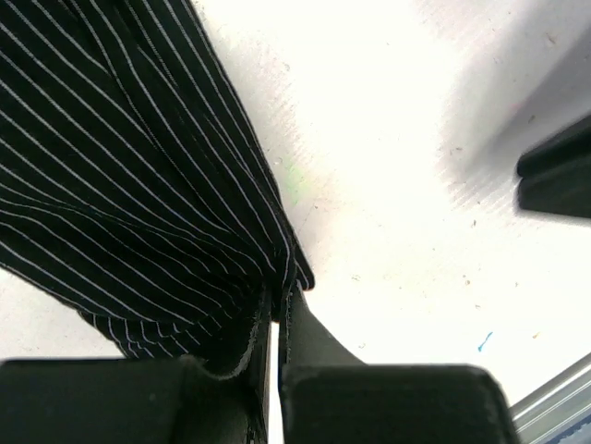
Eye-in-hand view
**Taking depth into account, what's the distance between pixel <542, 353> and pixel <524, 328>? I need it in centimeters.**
About 3.6 centimeters

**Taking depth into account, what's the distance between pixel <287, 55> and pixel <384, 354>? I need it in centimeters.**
About 16.3 centimeters

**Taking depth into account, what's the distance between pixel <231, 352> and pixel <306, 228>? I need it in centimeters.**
About 8.3 centimeters

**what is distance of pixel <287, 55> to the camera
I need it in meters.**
About 0.119 meters

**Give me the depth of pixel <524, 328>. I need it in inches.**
About 8.6 inches

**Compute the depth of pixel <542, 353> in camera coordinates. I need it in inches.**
About 9.3 inches

